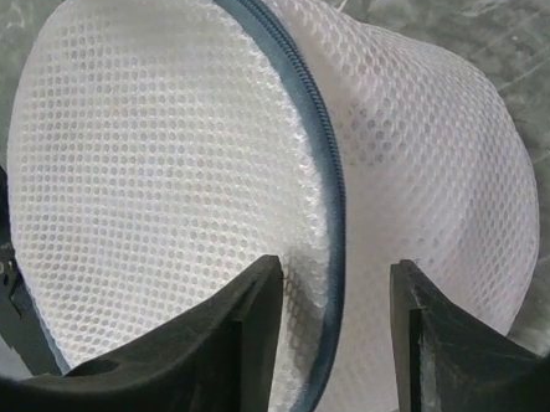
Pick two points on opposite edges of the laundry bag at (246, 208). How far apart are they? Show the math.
True size: about 20.8 cm
Opposite edges: (12, 111), (512, 319)
Size in the image = sqrt((512 - 12)^2 + (319 - 111)^2) = 542 px
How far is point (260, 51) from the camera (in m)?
0.14
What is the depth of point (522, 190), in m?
0.21
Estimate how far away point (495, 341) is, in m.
0.09
